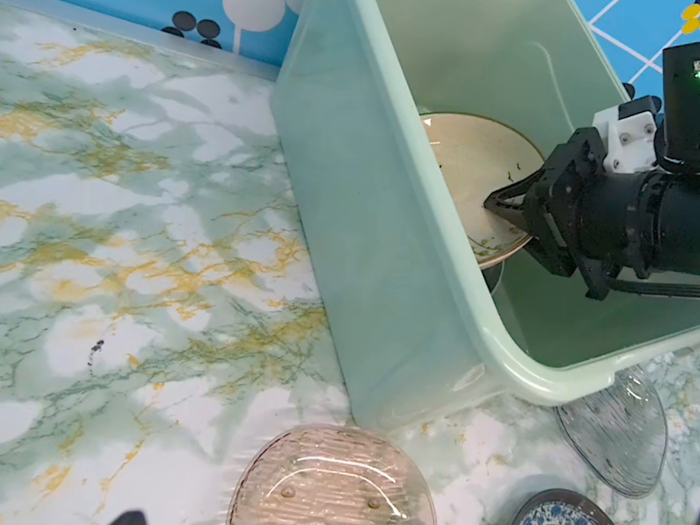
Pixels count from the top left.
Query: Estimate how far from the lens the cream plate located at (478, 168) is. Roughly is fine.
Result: 18 inches
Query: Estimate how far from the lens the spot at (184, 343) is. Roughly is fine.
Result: 15 inches
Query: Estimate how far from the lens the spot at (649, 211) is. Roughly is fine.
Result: 12 inches
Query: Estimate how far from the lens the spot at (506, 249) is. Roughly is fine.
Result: 16 inches
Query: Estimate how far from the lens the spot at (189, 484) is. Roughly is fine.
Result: 14 inches
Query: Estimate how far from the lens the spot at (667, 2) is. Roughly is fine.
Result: 21 inches
